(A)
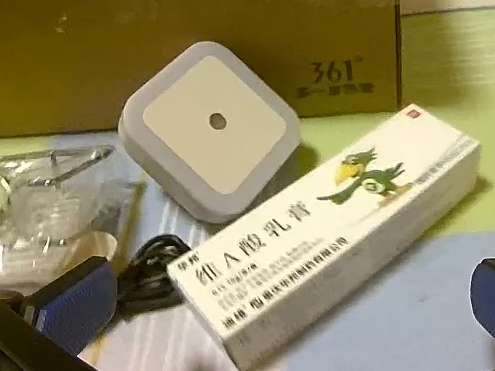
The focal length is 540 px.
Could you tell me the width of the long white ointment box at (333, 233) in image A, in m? About 0.047 meters.
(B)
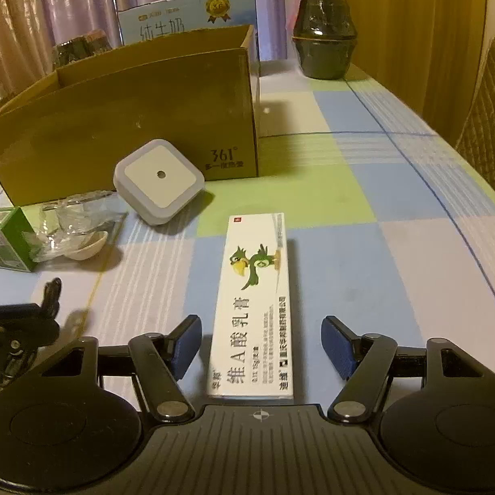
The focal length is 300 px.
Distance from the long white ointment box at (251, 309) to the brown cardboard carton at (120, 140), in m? About 0.215 meters.
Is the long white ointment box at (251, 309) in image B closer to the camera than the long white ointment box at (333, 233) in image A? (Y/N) Y.
